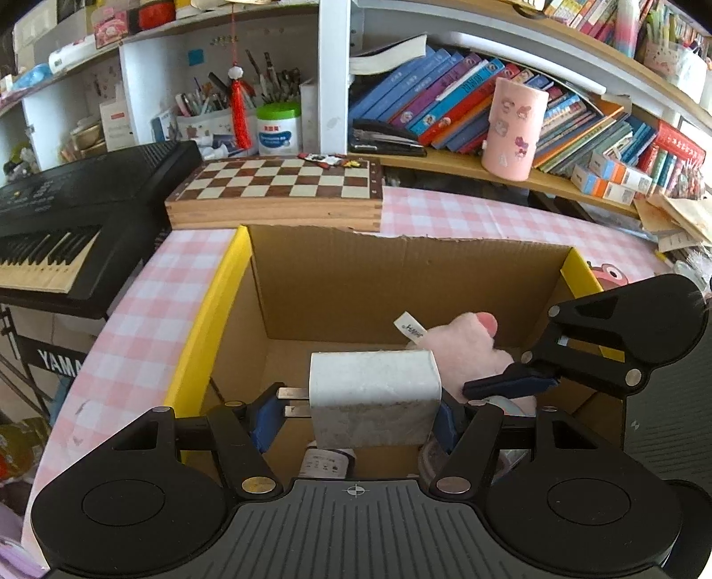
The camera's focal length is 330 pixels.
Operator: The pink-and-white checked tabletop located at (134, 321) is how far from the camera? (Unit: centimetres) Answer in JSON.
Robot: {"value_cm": 28.5}
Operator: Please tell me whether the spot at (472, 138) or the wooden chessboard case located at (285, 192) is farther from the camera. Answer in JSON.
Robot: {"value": "spot at (472, 138)"}
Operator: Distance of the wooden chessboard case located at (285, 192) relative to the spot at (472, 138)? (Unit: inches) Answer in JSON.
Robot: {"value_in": 13.6}
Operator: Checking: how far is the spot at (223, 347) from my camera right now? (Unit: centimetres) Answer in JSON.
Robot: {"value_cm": 16.8}
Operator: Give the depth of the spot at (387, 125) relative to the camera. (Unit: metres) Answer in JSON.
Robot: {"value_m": 0.489}
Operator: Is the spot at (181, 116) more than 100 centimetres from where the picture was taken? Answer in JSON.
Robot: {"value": false}
